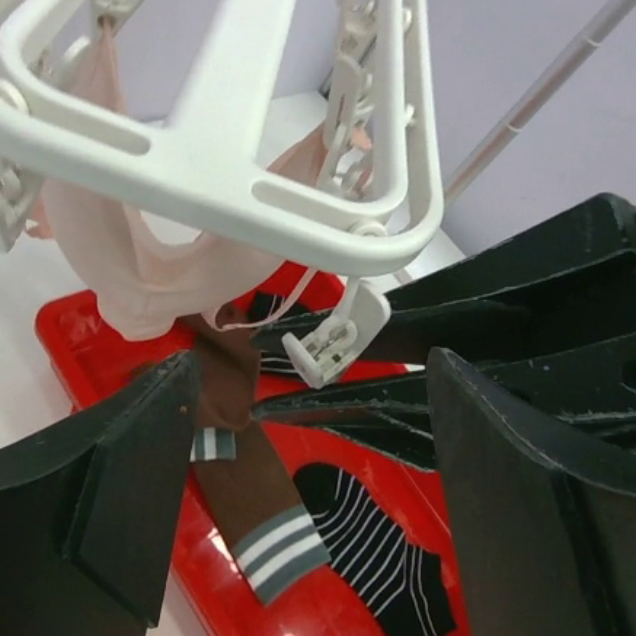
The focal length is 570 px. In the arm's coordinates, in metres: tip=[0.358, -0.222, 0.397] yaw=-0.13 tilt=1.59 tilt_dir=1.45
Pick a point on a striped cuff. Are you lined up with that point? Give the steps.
Striped cuff: at (281, 550)
Going straight down, the gripper lands at: (97, 624)
Offset right in the image ≈ 0.136 m
Offset up in the image ≈ 0.065 m
Image right, in the arm's axes = (cos(yaw), sin(yaw)) = (cos(-0.13), sin(-0.13)) = (0.992, -0.130)
Image up, in the arm's axes = (-sin(yaw), cos(yaw)) = (0.130, 0.992)
Move = offset right * image right + offset up * image up = 0.136 * (0.992, -0.130) + 0.065 * (0.130, 0.992) = (0.143, 0.047) m
Target = tip + move = (0.358, -0.222) + (0.143, 0.047) = (0.501, -0.175) m
Distance to move = sqrt(0.143^2 + 0.047^2) = 0.151 m
Lined up (within 0.02 m)? 0.151 >= 0.02, so no
